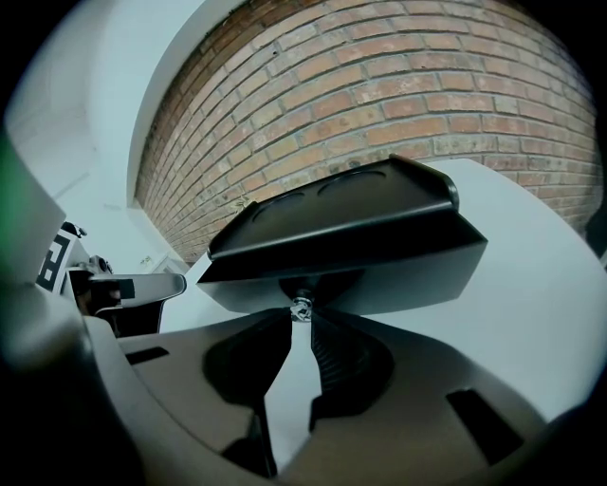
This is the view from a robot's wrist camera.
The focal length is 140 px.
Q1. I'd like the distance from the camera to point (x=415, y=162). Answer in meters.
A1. 0.104m

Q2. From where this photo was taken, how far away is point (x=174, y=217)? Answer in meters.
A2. 0.882m

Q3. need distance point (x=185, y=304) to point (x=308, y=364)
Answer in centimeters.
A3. 27.3cm

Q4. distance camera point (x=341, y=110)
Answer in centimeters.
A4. 28.8cm

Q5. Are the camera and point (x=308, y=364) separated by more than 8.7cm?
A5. yep

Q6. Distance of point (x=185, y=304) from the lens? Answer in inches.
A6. 9.0in

